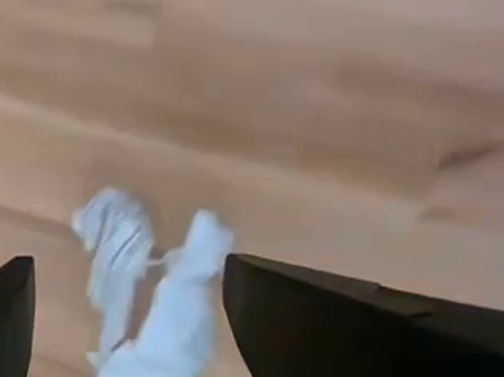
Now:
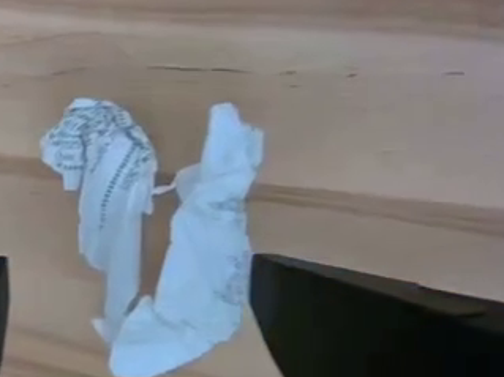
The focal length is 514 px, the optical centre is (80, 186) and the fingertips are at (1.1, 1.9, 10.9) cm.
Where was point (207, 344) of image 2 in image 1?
out of view
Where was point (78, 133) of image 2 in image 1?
[101, 211]
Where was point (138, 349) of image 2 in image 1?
out of view
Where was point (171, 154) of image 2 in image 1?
[164, 237]
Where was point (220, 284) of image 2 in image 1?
[185, 339]
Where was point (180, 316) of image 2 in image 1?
[153, 358]
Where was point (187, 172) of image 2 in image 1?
[173, 253]
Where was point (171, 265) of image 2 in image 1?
[152, 319]
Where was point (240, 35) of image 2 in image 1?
[224, 163]
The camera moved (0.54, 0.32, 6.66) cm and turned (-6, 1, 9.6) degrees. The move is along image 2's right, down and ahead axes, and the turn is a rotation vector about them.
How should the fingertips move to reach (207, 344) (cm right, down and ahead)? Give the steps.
In image 1: out of view, so can't triangulate
Depth: about 17.8 cm
Right of the camera = (x - centre x) * depth / focal length = (207 - 80) * 17.8 / 514 = 4.4 cm
Down from the camera = (y - centre y) * depth / focal length = (344 - 186) * 17.8 / 514 = 5.5 cm
Offset = (right, down, depth) - fingertips = (4.4, 5.5, 17.8) - (1.1, 1.9, 10.9) = (3.3, 3.6, 6.9) cm
Would the fingertips close on that exact spot? no
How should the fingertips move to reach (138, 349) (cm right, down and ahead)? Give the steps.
In image 1: out of view, so can't triangulate
Depth: about 17.8 cm
Right of the camera = (x - centre x) * depth / focal length = (138 - 80) * 17.8 / 514 = 2.0 cm
Down from the camera = (y - centre y) * depth / focal length = (349 - 186) * 17.8 / 514 = 5.6 cm
Offset = (right, down, depth) - fingertips = (2.0, 5.6, 17.8) - (1.1, 1.9, 10.9) = (0.9, 3.7, 6.9) cm
Would the fingertips close on that exact spot? no
